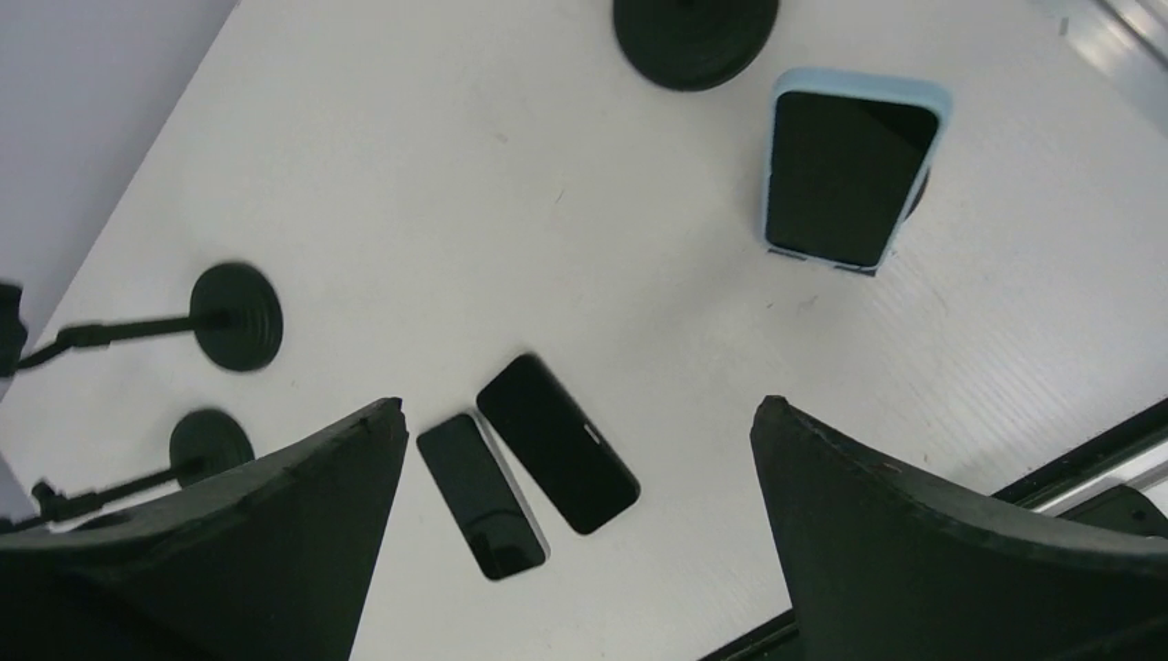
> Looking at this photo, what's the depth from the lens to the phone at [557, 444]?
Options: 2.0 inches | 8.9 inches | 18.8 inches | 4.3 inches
18.8 inches
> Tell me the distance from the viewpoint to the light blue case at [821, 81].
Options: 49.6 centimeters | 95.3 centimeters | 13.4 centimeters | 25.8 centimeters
25.8 centimeters
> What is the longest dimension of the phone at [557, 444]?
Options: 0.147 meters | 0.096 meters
0.147 meters
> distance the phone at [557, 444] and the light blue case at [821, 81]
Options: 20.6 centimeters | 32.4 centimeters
32.4 centimeters
